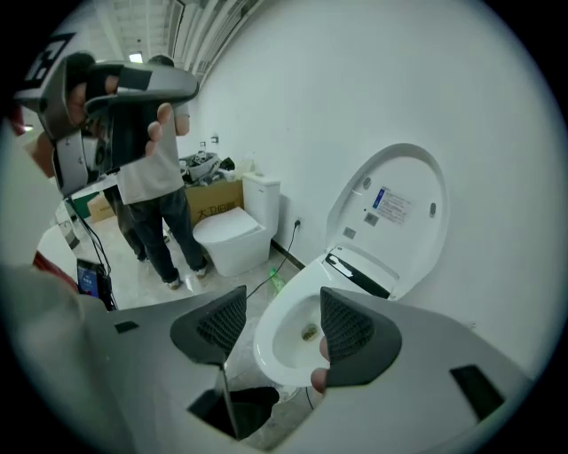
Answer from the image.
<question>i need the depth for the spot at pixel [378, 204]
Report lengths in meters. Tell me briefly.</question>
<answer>0.451 m.</answer>
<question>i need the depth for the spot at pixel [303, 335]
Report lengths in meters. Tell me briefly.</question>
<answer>0.528 m.</answer>
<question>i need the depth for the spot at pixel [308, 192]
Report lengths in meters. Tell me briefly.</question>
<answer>0.812 m.</answer>
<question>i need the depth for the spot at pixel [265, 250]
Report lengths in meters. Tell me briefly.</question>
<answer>1.064 m.</answer>
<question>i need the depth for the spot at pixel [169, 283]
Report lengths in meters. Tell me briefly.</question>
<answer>0.753 m.</answer>
